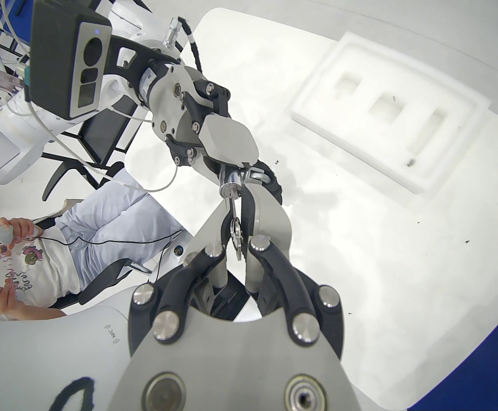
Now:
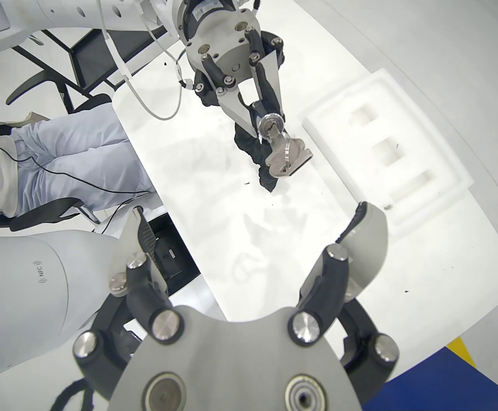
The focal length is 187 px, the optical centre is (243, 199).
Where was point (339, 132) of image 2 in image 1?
[330, 110]
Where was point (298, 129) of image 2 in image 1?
[290, 125]
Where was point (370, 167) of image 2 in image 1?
[375, 131]
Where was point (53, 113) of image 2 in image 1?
[83, 193]
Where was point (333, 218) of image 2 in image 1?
[358, 194]
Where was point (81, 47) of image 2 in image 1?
[85, 129]
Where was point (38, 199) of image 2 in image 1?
[94, 269]
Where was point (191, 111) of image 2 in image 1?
hidden
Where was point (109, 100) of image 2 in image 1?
[122, 166]
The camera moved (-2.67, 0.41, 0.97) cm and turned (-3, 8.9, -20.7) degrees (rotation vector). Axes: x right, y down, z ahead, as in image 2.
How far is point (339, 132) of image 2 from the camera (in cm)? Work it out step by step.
In image 1: (330, 110)
Lens distortion: small
Corrected for the turn = (330, 110) rotated by (3, -8.9, 20.7) degrees = (324, 135)
Parallax in x = 324 - 339 = -15 px
Pixels from centre = 324 - 243 = 81 px
Depth = (focal length * move right - pixels from centre * move ahead) / parallax = (187 * (-2.67) - 81 * 0.97) / (-15) = (-499.29 - 78.57) / (-15) = -577.86 / (-15) = 38.5 cm
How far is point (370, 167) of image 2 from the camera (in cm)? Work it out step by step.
In image 1: (375, 131)
Lens distortion: too large to triangulate
Depth: about 37.7 cm
